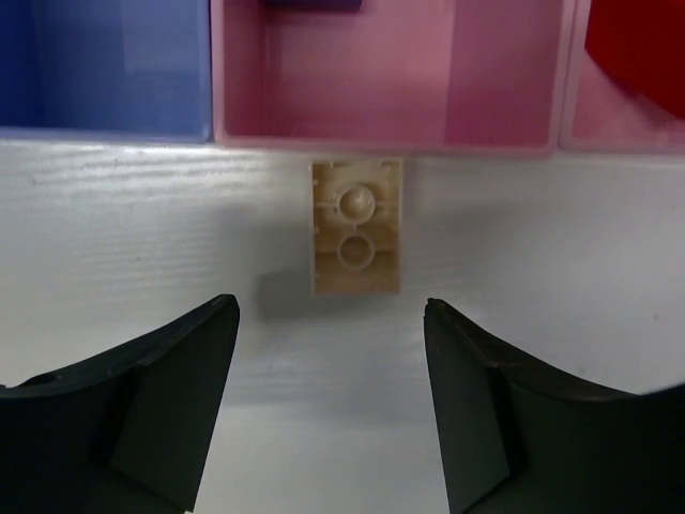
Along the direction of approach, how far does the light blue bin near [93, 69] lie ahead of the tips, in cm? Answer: 5.8 centimetres.
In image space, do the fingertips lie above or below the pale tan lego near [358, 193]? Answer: Below.
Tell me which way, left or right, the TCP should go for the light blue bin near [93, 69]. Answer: Left.
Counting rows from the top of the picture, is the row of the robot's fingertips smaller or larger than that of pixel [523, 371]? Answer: Smaller.
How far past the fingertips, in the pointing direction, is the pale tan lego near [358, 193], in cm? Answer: 2.7 centimetres.
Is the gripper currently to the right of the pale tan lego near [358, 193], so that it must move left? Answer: No.
